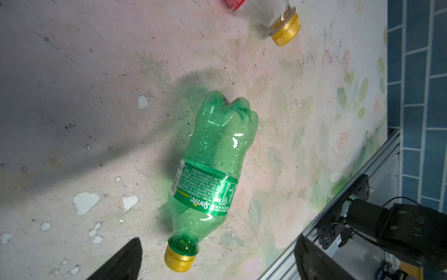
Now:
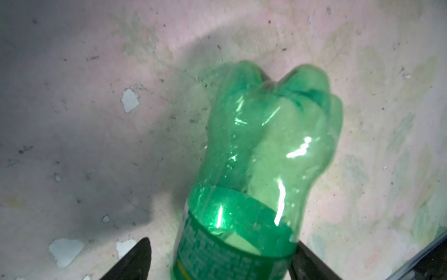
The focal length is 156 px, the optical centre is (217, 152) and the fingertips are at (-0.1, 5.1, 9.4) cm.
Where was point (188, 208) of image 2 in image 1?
[184, 161]
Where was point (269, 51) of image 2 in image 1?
[224, 83]
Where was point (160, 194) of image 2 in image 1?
[156, 163]
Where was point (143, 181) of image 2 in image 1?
[146, 154]
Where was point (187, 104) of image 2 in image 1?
[177, 108]
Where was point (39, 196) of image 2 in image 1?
[74, 159]
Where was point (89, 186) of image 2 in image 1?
[110, 155]
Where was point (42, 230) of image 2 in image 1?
[71, 185]
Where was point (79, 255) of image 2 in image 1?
[94, 205]
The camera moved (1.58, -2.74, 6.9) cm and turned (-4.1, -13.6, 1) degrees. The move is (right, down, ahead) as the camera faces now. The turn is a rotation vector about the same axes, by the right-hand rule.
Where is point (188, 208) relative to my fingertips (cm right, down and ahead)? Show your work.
Match in image 1: (184, 161)
Lens distortion: small
Without the rotation = (184, 161) rotated by (4.1, 13.6, -1) degrees = (222, 150)
Parallax in y = 150 - 208 = -58 px
Pixels from centre = 150 - 152 = -2 px
Depth = (focal length · move down - pixels from centre · move ahead) / parallax = (156 · (-2.74) - (-2) · 6.9) / (-58) = (-427.44 - (-13.8)) / (-58) = -413.64 / (-58) = 7.1 cm
Right of the camera ≈ -1.3 cm
Down from the camera ≈ 2.3 cm
From the fingertips = (right, down, depth) - fingertips = (-1.3, 2.3, 7.1) - (-0.1, 5.1, 9.4) = (-1.2, -2.8, -2.3) cm
Is that point where the fingertips would close? no
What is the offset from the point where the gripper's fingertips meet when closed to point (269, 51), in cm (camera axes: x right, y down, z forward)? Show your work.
Match in image 1: (224, 83)
Lens distortion: small, but non-square pixels can throw off triangulation
Estimated depth ≈ 10.7 cm
Right of the camera ≈ 3.6 cm
Down from the camera ≈ -6.5 cm
From the fingertips = (right, down, depth) - fingertips = (3.6, -6.5, 10.7) - (-0.1, 5.1, 9.4) = (3.7, -11.6, 1.3) cm
Is that point where the fingertips would close? no
